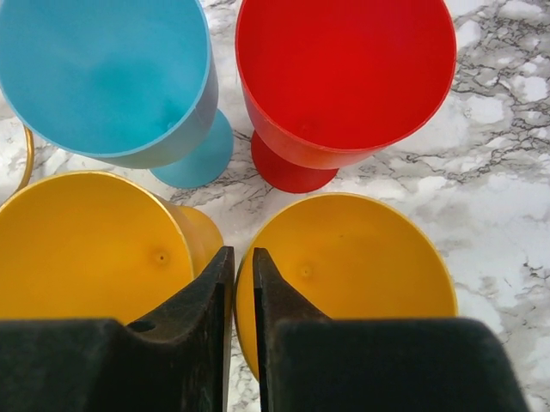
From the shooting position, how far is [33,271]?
0.152m

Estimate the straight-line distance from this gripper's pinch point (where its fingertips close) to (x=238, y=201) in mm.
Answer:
154

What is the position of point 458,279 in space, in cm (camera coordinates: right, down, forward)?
(14.7, 5.9, 30.4)

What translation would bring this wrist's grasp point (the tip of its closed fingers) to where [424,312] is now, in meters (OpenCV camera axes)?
(0.073, 0.024, 0.007)

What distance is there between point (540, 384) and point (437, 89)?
28.6cm

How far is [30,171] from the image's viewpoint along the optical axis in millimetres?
290

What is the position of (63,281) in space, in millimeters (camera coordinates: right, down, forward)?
(-100, 36, 171)

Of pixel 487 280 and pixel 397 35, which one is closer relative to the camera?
pixel 397 35

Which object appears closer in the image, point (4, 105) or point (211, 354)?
point (211, 354)

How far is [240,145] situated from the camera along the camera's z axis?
30.2 cm

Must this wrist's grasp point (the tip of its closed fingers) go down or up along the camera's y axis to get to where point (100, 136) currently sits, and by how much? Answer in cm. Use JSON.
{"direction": "up", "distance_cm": 5.4}

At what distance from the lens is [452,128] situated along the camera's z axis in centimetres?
31.0

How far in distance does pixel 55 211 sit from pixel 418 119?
0.491 ft

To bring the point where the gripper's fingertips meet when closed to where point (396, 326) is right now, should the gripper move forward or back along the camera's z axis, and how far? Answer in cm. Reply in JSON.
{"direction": "back", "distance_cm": 11.4}

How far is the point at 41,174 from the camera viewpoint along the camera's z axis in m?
0.294

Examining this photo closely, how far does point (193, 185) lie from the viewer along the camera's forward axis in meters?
0.297

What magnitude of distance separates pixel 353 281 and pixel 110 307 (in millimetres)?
129

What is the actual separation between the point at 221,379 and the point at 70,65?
0.156 meters

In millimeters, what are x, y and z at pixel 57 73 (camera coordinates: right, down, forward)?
(-98, -60, 162)

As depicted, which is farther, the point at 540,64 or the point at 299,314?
the point at 540,64

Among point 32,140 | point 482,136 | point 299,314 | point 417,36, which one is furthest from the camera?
point 482,136

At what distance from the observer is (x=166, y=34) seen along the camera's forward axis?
0.179 meters

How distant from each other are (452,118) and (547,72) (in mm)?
90

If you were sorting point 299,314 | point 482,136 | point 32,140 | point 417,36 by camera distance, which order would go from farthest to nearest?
point 482,136 > point 32,140 > point 417,36 > point 299,314

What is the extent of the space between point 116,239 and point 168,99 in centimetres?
9.2

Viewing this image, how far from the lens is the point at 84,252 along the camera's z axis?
0.182m

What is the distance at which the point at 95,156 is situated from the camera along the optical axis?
133mm
